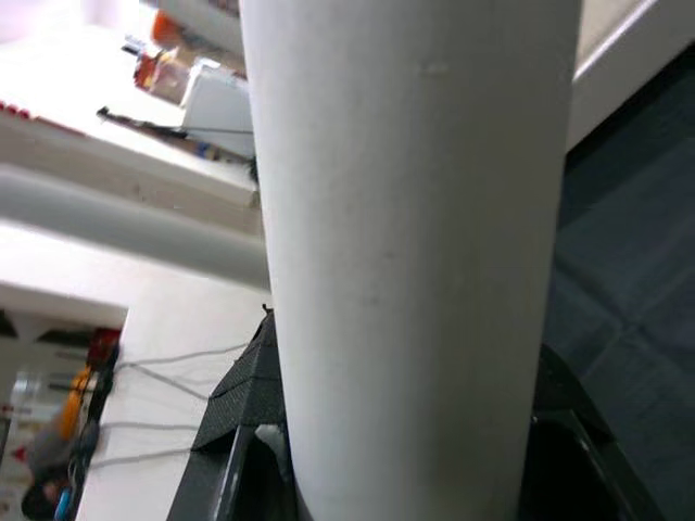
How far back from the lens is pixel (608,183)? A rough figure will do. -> 22 cm.
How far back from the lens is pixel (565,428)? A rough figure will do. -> 6 cm.
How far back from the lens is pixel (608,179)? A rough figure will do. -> 22 cm.
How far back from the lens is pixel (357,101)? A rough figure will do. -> 4 cm.
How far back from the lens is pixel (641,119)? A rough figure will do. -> 22 cm.
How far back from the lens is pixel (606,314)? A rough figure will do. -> 20 cm.
